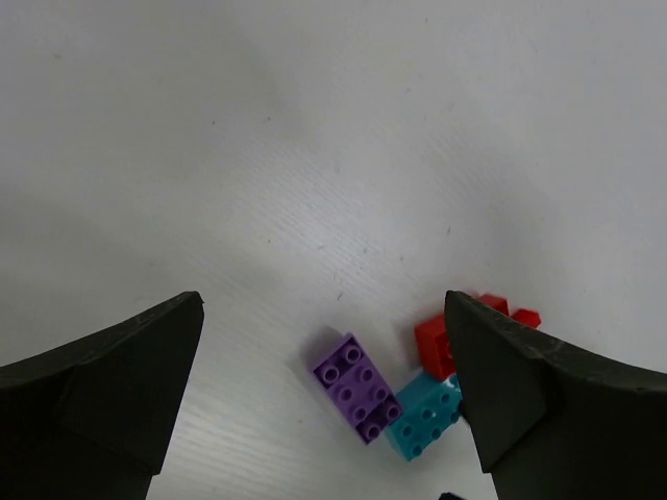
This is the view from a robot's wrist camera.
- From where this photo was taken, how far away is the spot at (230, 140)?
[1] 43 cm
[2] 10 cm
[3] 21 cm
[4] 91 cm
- 3
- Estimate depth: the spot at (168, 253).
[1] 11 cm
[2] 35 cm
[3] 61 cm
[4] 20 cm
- 4
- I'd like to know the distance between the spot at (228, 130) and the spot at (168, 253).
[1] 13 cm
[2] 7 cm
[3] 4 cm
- 2
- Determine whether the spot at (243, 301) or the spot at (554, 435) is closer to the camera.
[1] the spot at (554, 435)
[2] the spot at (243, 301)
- 1
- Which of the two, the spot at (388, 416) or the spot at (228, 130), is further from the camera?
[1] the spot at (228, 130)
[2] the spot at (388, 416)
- 2
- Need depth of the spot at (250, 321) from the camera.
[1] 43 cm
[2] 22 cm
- 2
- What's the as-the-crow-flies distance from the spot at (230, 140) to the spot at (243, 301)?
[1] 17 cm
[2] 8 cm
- 2
